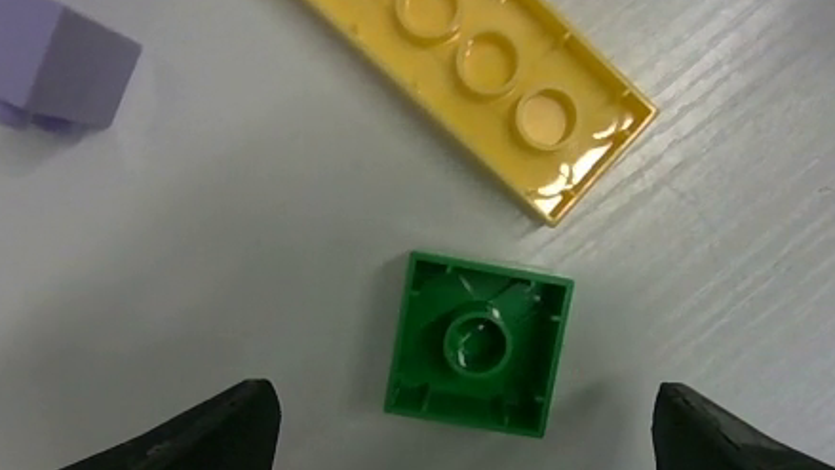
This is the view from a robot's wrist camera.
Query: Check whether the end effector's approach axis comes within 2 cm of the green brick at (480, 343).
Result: Yes
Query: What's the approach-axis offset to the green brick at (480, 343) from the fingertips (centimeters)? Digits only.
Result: 0.7
